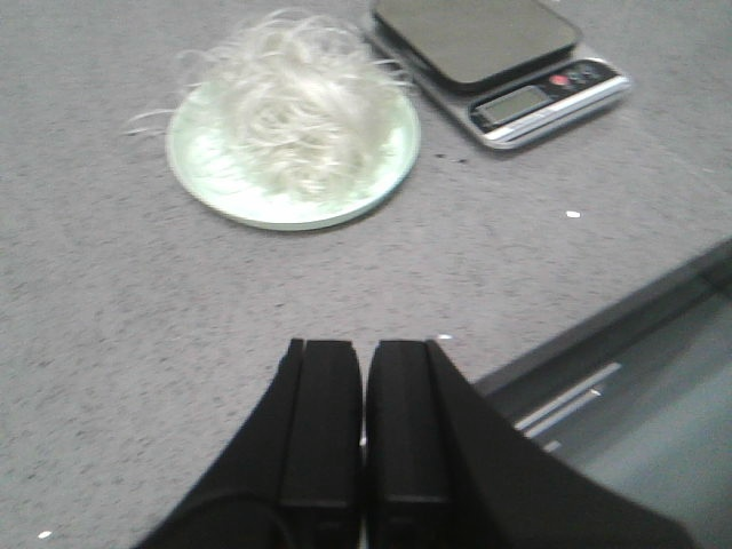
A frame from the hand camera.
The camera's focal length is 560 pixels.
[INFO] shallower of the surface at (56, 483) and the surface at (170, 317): the surface at (56, 483)
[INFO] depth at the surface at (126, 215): 39.1 centimeters
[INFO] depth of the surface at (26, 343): 33.1 centimeters
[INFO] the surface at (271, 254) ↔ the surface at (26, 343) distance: 15.1 centimeters
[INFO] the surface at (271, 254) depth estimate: 37.0 centimeters
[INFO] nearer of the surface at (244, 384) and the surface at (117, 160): the surface at (244, 384)
